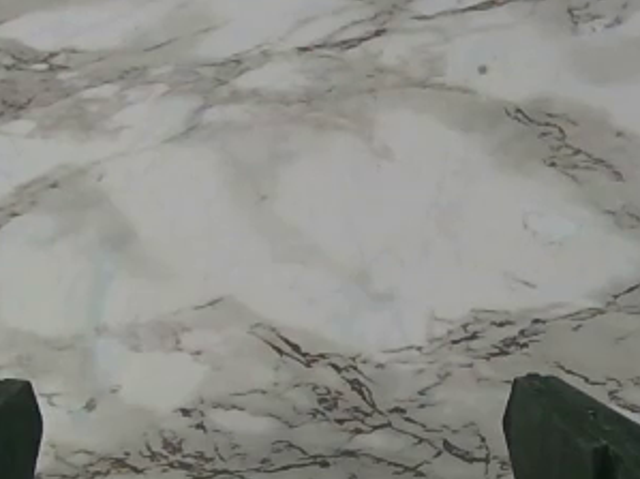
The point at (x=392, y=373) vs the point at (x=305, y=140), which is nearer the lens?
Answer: the point at (x=392, y=373)
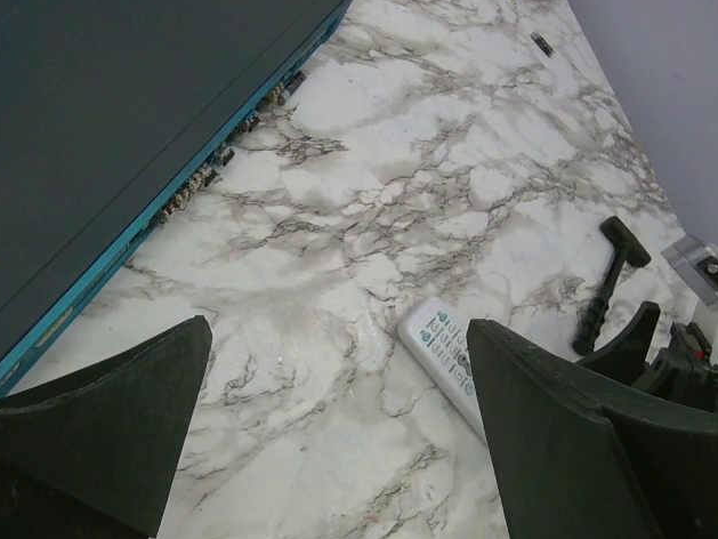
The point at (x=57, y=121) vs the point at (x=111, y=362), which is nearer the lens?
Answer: the point at (x=111, y=362)
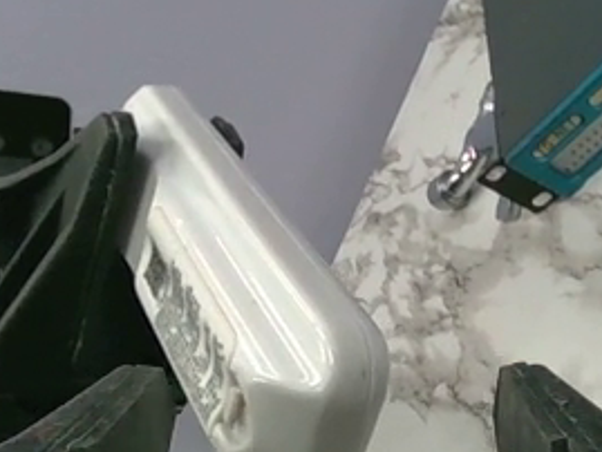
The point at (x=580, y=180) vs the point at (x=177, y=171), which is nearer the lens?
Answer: the point at (x=177, y=171)
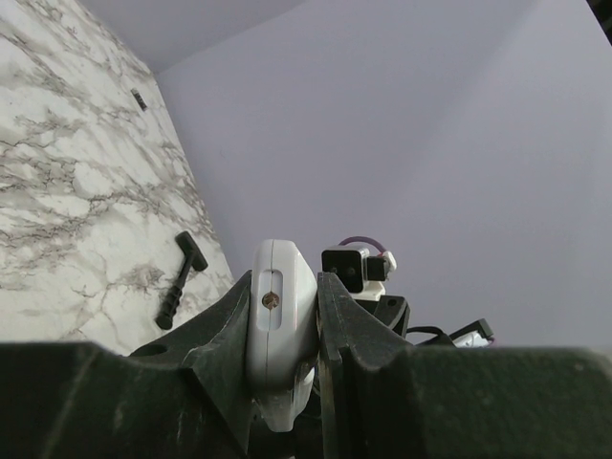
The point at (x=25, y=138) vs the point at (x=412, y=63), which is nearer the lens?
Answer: the point at (x=25, y=138)
